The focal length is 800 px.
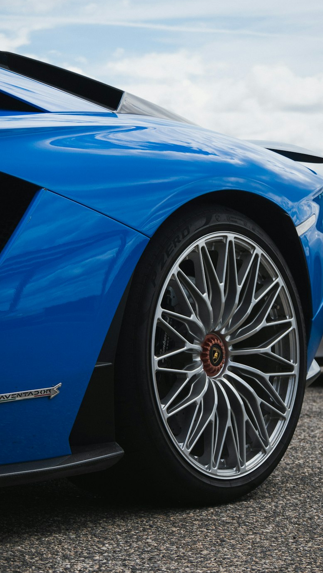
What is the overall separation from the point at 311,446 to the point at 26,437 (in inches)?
70.8

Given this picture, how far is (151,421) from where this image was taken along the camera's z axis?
2.24 m

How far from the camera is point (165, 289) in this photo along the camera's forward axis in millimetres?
2326

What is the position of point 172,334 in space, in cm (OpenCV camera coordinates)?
(3, 14, 234)

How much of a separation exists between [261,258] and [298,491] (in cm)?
80

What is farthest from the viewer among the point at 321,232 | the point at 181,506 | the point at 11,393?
the point at 321,232

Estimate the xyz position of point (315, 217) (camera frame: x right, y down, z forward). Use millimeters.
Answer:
(543, -243, 2834)

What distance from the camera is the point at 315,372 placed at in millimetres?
2976

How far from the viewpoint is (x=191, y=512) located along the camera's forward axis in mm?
2395

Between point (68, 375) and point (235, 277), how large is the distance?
70 cm

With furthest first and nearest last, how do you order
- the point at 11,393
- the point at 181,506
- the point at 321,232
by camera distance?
the point at 321,232 > the point at 181,506 > the point at 11,393

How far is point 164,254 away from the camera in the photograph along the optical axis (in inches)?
89.8

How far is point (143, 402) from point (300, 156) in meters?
1.40

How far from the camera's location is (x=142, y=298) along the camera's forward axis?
2221 millimetres

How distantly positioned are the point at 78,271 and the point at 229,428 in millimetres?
778

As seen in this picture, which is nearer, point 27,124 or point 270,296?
point 27,124

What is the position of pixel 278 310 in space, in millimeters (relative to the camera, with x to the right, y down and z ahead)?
(394, 80, 2704)

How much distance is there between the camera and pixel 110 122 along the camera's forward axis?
90.1 inches

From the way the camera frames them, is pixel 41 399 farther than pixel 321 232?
No

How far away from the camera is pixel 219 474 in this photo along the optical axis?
2.44 metres

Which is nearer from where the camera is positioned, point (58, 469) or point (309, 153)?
point (58, 469)

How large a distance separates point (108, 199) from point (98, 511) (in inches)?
37.5

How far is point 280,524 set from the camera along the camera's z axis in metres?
2.29
